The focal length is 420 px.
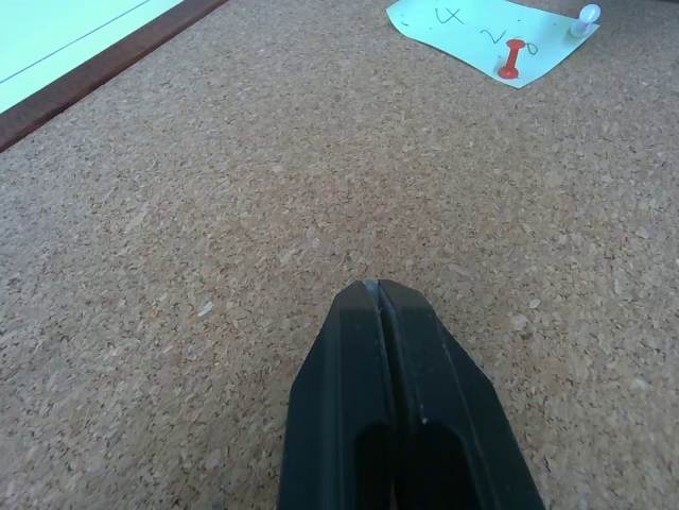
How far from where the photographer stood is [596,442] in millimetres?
83

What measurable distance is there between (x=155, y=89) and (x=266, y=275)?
107 millimetres

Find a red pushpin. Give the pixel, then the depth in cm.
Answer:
(512, 58), 15.7 cm

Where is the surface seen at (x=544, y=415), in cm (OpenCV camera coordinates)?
(4.3, 3.3, 8.7)

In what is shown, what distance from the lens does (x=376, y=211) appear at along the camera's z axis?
0.12m

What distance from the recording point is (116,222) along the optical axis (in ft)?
0.41

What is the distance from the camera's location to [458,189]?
12.6cm

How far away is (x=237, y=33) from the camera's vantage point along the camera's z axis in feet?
0.62

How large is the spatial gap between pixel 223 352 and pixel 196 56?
141 millimetres

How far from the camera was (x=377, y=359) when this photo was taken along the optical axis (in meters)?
0.07

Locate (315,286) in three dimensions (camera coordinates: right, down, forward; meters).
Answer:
(-0.006, 0.007, 0.108)

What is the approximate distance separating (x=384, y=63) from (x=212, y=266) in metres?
0.11

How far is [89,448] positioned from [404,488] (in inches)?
2.67

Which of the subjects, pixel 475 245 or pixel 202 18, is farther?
pixel 202 18

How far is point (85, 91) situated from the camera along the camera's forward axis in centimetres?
16.7

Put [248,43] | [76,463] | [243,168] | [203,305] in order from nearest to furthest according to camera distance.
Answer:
[76,463]
[203,305]
[243,168]
[248,43]

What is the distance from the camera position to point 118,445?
0.09 m

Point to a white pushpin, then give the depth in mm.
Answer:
(584, 18), 163 mm

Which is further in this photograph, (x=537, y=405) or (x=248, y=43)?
(x=248, y=43)
